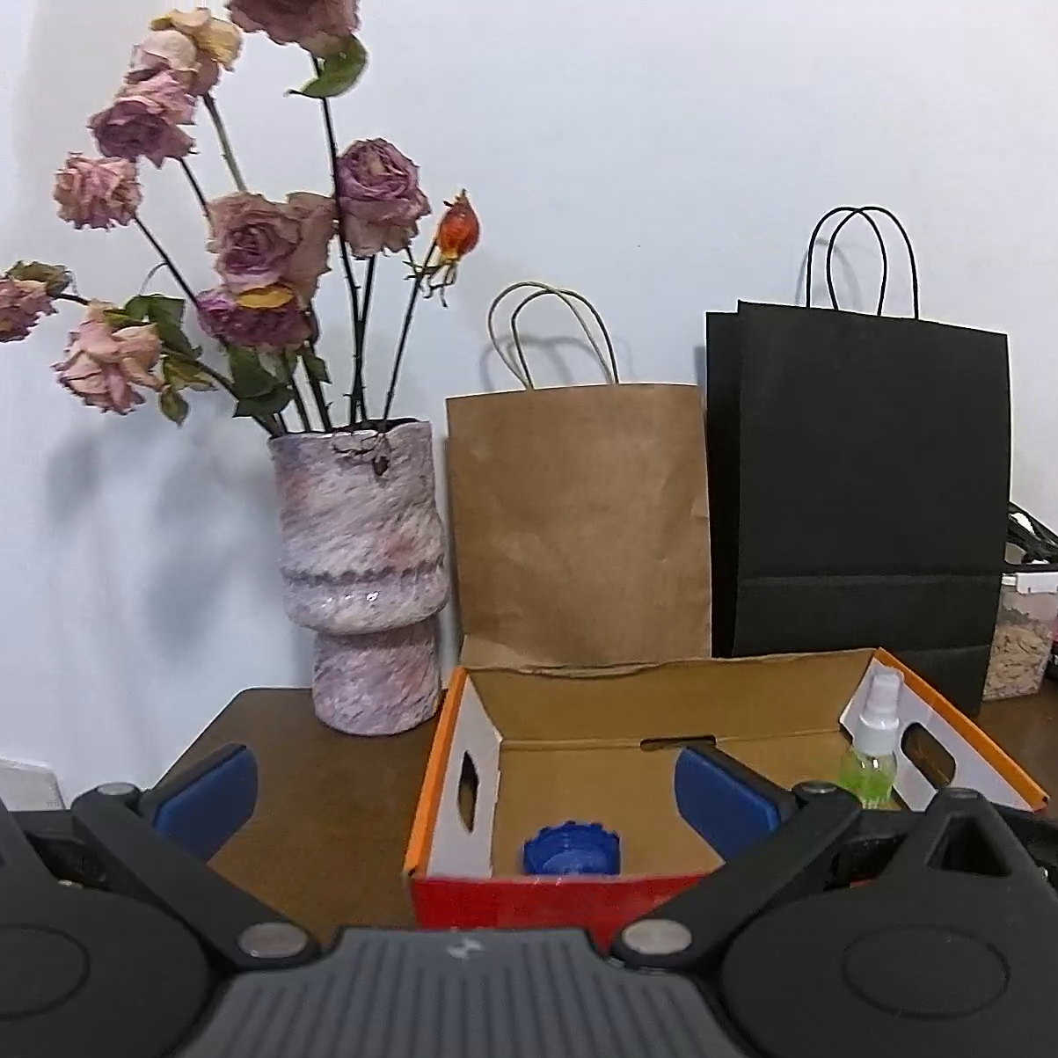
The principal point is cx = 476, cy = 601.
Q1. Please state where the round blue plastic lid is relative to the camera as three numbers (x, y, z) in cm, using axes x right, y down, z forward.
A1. (6.1, 14.4, 34.1)

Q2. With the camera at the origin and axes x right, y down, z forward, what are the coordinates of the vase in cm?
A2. (-7.3, -0.4, 47.4)

